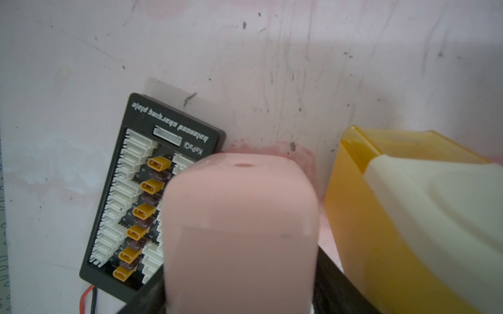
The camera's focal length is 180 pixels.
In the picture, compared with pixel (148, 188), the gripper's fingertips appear lower.
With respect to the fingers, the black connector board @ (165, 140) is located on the left.
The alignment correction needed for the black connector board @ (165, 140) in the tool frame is 5.6 cm to the left and 4.2 cm up.
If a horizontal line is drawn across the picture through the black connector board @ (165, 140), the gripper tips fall below it.
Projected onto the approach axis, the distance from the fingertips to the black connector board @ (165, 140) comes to 4.7 cm.
